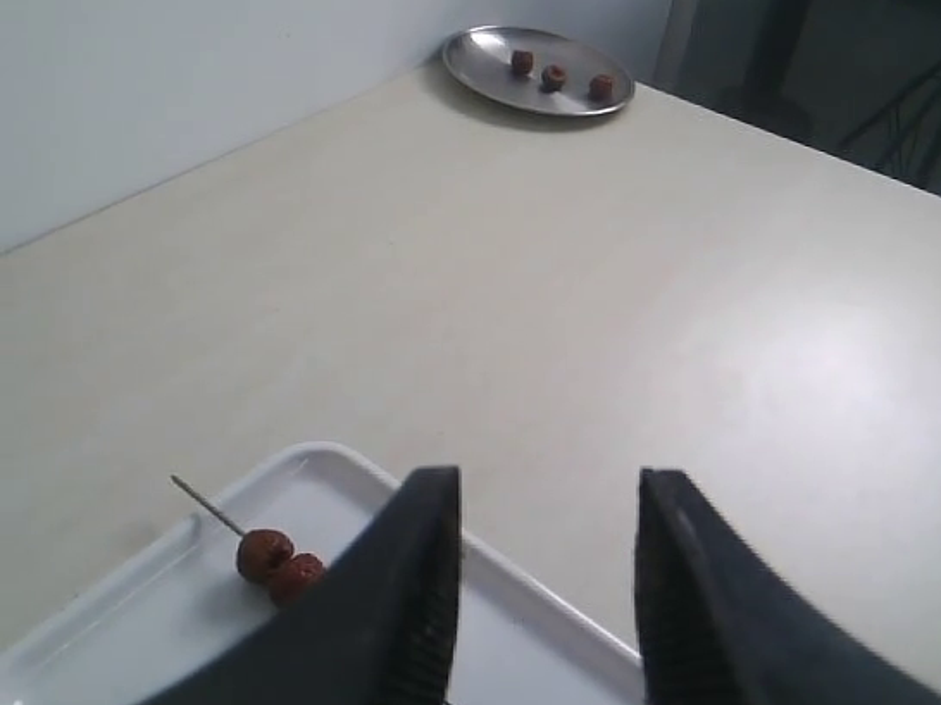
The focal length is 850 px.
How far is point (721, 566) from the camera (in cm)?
8.9
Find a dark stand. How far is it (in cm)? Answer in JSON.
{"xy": [862, 31], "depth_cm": 244.2}
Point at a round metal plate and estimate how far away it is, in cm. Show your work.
Pixel: (569, 54)
Endpoints: (441, 46), (631, 98)
Apparent span = sqrt((631 - 441)^2 + (98 - 46)^2) = 197 px
True span: about 21.0 cm
Distance from the camera = focal length * true span / apparent span = 850 * 21.0 / 197 = 90.6 cm
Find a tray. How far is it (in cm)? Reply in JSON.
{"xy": [140, 619], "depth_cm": 37.4}
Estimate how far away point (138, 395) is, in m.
0.476
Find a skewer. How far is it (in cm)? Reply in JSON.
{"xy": [209, 505], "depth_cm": 41.9}
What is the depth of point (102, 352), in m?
0.497
